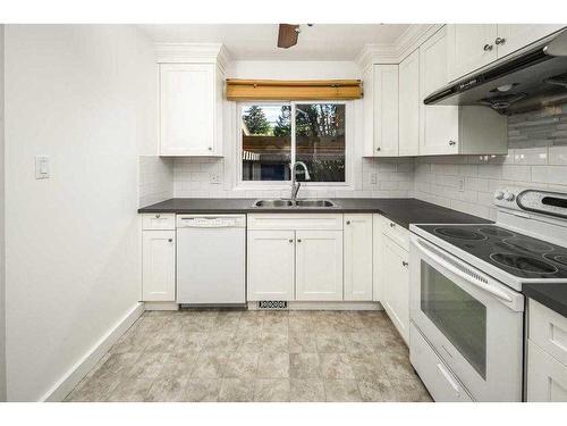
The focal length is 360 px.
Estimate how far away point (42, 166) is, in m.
1.658
